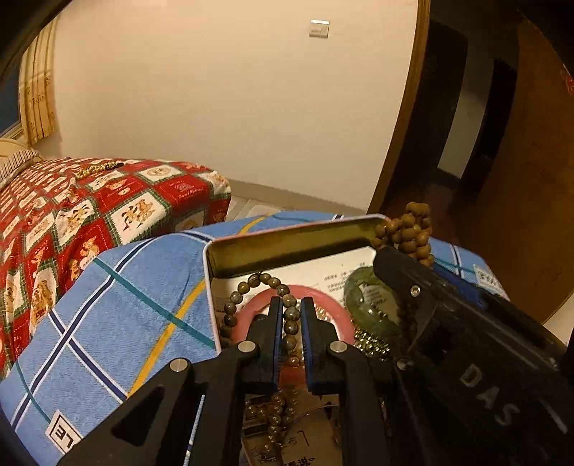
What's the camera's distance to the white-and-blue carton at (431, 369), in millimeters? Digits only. Not in view
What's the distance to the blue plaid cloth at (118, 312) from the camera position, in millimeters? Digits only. 131
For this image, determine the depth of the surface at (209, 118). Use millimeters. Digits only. 1045
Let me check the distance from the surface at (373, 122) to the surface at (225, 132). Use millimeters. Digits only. 796
